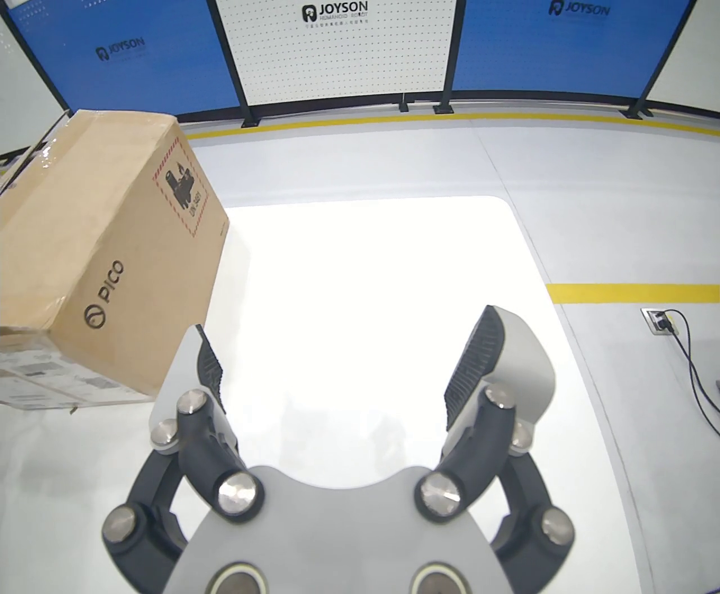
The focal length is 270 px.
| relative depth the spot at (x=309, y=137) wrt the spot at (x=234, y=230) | 1.495 metres. |
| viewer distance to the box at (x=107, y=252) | 0.213 metres. |
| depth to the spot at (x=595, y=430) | 0.244 metres. |
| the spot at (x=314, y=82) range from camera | 1.926 metres. |
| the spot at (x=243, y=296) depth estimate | 0.362 metres. |
